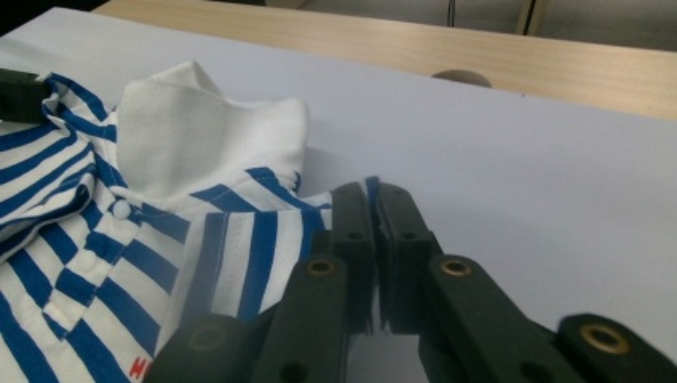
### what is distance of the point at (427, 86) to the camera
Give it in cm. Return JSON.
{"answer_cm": 22.6}

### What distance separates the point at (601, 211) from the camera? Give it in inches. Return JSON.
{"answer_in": 5.9}

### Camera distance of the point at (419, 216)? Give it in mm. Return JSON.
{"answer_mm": 83}

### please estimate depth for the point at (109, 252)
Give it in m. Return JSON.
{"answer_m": 0.153}

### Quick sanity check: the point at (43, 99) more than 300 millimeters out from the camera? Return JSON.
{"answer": false}

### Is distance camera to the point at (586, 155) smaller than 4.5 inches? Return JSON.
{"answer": false}

